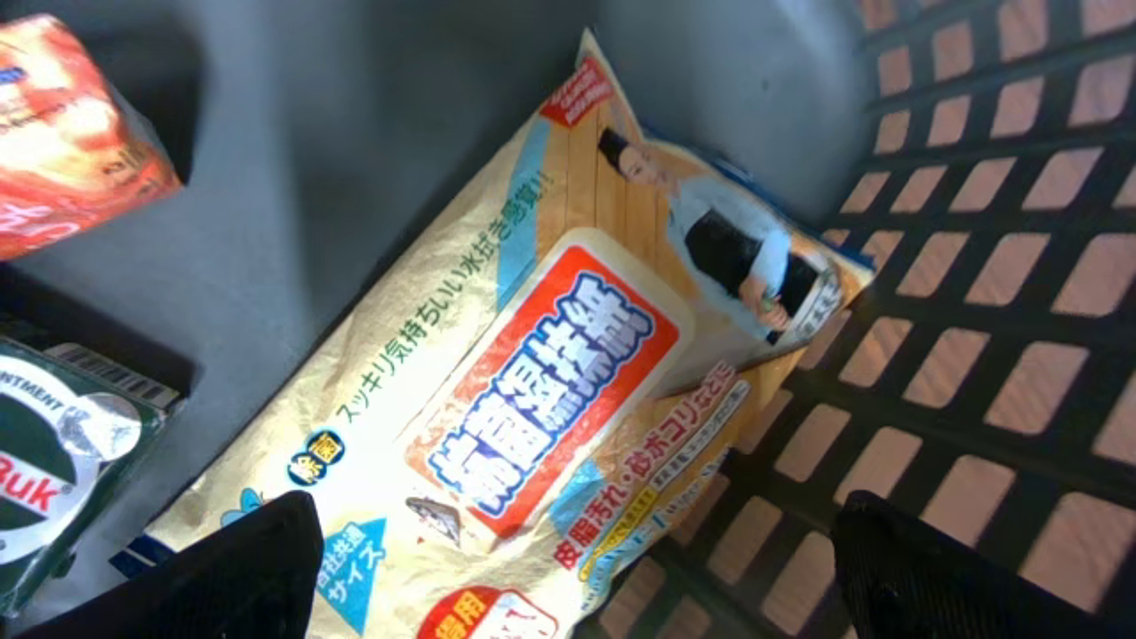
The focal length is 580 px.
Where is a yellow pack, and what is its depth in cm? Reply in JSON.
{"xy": [503, 425], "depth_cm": 16.9}
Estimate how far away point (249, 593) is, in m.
0.08
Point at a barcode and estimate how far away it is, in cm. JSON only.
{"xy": [135, 384], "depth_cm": 16.3}
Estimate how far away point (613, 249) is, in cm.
17.3
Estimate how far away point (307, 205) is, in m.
0.18
